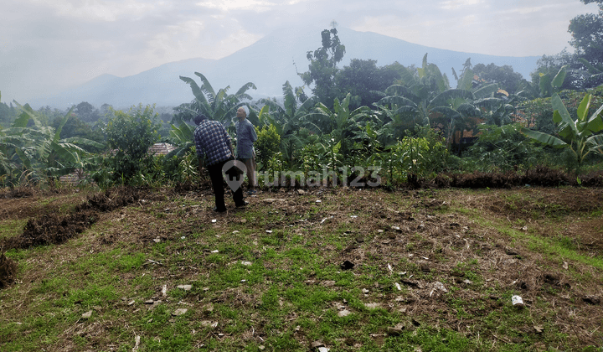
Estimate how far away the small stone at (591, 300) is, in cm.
314.6
